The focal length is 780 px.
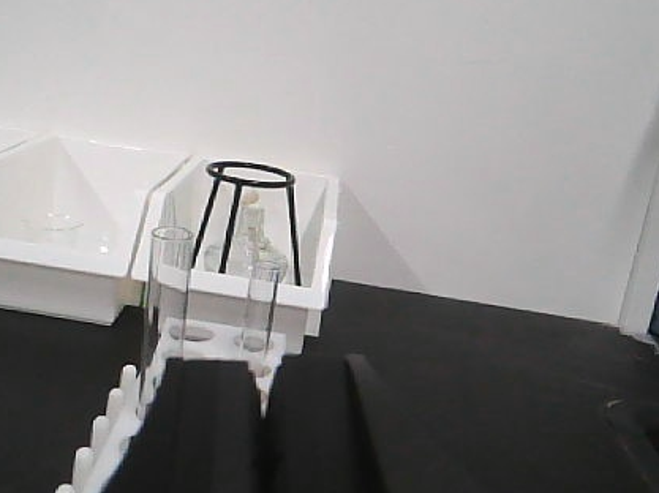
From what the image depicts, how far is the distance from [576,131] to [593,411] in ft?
0.951

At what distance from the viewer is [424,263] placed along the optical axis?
2.754ft

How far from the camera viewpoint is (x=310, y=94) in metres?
0.791

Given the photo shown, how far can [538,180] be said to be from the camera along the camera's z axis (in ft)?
2.668

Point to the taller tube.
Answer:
[168,297]

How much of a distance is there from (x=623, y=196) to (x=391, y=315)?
264 millimetres

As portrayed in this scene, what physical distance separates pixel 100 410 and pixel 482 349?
358 millimetres

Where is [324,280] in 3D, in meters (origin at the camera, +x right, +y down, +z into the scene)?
(-0.004, 0.026, 0.614)

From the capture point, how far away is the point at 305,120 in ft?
2.622

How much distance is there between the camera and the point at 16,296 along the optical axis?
0.631 metres

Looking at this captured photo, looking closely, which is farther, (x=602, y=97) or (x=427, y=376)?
(x=602, y=97)

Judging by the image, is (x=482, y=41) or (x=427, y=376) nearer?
(x=427, y=376)

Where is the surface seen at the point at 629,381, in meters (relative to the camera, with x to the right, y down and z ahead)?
(0.255, 0.115, 0.711)

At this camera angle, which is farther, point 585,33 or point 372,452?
point 585,33

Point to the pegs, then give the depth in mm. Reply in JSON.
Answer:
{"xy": [79, 481], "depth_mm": 382}

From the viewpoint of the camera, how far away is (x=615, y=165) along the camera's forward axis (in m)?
0.808

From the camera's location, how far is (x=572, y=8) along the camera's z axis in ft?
2.513

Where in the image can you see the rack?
[203,335]

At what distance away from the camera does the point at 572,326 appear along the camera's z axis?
825 mm

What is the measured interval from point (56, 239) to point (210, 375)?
0.599m
